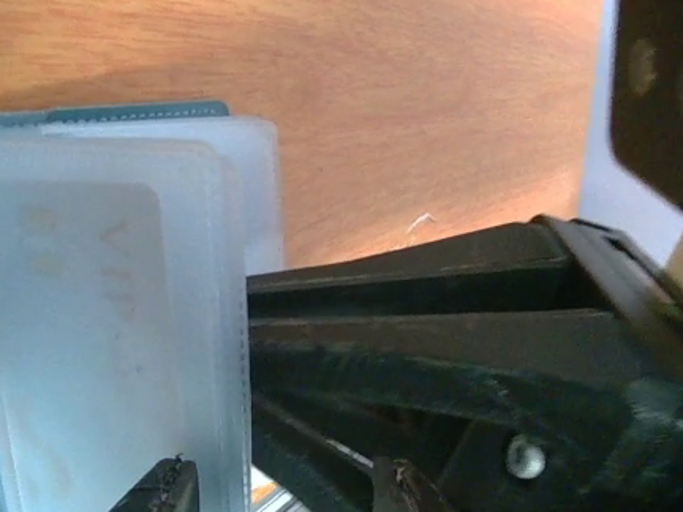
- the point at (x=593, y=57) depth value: 57.6 cm.
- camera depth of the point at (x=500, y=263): 12.5 cm.
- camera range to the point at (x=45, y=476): 11.1 cm.
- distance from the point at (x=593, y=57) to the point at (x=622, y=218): 15.4 cm.
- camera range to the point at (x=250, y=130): 18.0 cm.
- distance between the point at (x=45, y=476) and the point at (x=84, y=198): 5.8 cm.
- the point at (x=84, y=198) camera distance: 9.0 cm.
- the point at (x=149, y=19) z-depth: 14.8 cm.
